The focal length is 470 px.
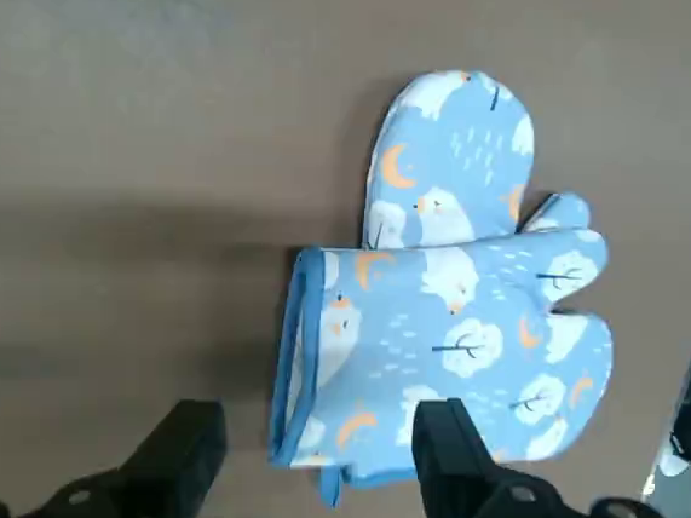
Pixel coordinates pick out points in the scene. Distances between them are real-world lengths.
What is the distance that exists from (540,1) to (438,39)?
7.6 centimetres

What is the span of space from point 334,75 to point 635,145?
0.240m

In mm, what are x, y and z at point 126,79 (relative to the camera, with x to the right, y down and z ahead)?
(-101, -83, 218)

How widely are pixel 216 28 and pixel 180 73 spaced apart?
27 mm

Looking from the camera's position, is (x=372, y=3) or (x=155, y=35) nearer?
(x=155, y=35)

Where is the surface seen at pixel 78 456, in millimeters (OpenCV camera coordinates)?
(-143, 106, 249)

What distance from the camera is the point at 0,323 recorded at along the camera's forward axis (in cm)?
22.2

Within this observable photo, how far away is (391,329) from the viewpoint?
0.251 meters

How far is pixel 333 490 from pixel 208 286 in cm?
16.1

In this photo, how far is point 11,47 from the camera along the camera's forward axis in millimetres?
200

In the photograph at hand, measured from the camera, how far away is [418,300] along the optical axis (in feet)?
0.840

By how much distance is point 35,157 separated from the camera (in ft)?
0.695

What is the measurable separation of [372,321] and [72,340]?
0.498ft

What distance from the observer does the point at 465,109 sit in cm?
25.8

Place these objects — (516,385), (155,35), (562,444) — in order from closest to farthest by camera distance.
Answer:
(155,35) < (516,385) < (562,444)

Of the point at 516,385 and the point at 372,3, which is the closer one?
the point at 372,3

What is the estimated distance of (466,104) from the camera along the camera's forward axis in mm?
258

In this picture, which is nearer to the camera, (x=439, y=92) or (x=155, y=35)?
(x=155, y=35)

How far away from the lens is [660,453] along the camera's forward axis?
45.2 cm

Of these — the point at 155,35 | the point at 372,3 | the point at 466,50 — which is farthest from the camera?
the point at 466,50

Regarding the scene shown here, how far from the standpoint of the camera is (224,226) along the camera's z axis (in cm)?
24.9

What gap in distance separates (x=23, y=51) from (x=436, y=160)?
19.9cm

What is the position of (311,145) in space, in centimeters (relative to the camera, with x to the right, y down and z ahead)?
(-1.8, -6.1, 25.6)
